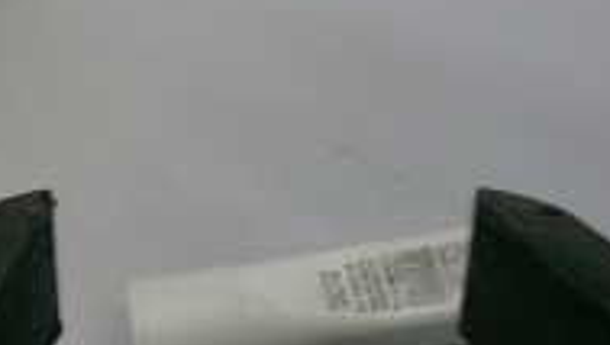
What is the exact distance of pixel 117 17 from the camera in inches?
7.93

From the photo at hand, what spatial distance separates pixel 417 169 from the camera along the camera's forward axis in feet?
0.587

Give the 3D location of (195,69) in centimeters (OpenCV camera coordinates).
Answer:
(-3.1, -2.8, 19.2)

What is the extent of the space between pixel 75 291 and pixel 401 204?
79 mm

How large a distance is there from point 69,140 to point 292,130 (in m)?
0.058

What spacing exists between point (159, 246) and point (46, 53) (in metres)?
0.072

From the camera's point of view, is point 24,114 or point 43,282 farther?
point 24,114

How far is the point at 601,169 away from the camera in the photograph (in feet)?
0.598

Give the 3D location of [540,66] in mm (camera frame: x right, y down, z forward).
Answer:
(62, -28, 200)

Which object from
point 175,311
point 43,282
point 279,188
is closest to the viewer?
point 43,282

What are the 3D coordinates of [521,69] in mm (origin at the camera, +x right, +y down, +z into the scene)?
(56, -27, 199)

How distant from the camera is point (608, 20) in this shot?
0.210 m

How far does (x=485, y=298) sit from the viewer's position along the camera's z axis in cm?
9.5

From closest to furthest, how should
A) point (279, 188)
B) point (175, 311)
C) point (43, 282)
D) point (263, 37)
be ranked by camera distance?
point (43, 282) < point (175, 311) < point (279, 188) < point (263, 37)

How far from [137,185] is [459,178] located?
0.259 ft

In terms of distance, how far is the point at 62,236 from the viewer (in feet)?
0.529

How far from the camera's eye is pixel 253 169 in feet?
0.576

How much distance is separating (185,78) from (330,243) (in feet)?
0.203

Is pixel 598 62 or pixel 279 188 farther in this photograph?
pixel 598 62

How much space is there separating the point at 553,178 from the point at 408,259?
5.7 centimetres

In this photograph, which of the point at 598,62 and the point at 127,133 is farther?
the point at 598,62

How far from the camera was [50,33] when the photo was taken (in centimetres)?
19.6

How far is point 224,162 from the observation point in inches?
6.92
